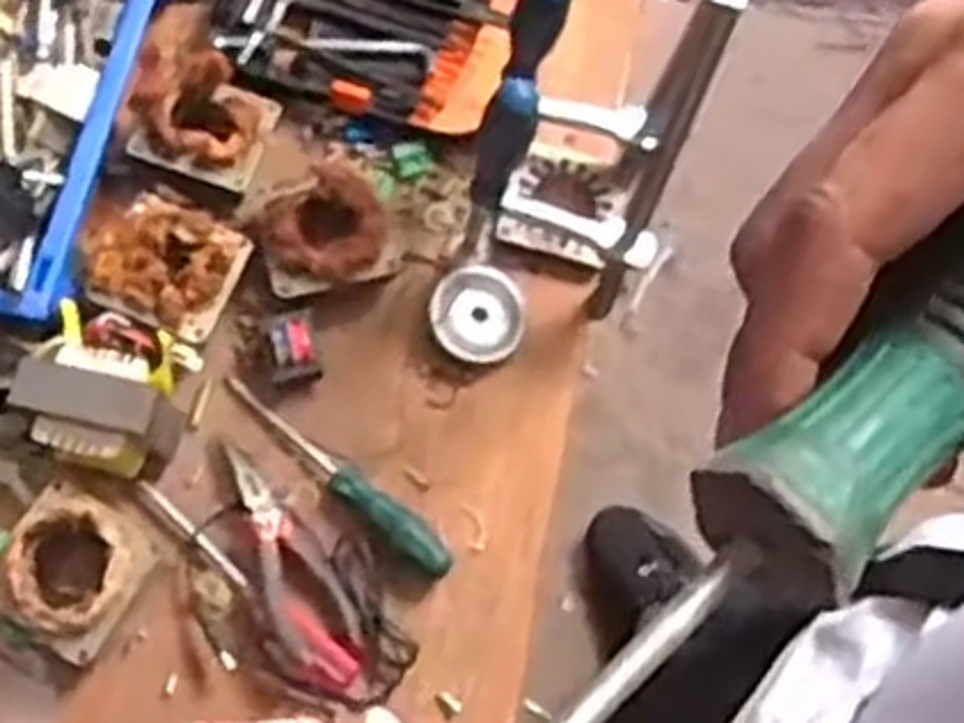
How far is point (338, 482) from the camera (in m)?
0.832
